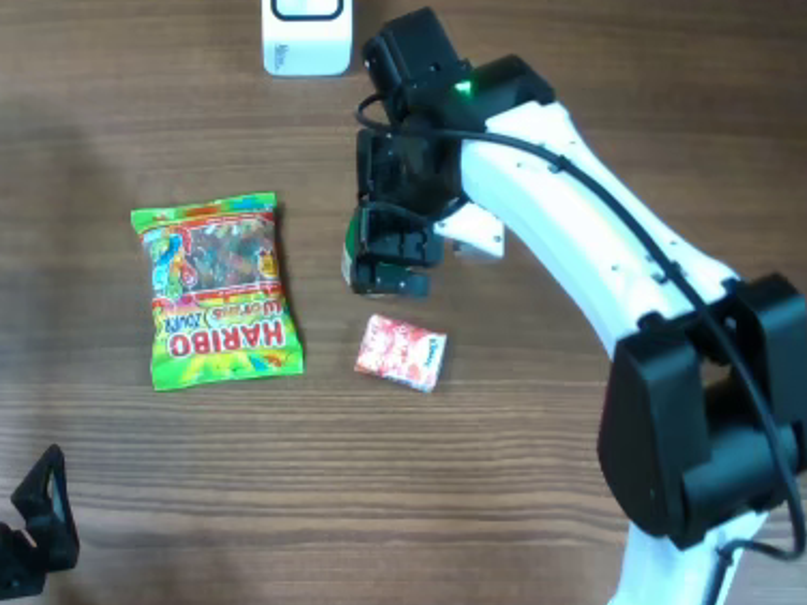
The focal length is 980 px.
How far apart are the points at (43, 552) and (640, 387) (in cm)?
40.5
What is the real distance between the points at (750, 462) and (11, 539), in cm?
43.3
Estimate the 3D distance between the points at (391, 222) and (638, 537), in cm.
30.4
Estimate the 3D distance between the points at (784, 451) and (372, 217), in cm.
36.1
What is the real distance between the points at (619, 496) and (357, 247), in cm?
31.2
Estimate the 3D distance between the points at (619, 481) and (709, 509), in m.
0.048
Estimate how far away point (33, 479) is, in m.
0.659
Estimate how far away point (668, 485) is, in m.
0.479
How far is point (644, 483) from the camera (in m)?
0.497
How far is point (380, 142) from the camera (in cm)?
79.0
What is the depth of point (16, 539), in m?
0.631
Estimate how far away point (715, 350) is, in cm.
51.4
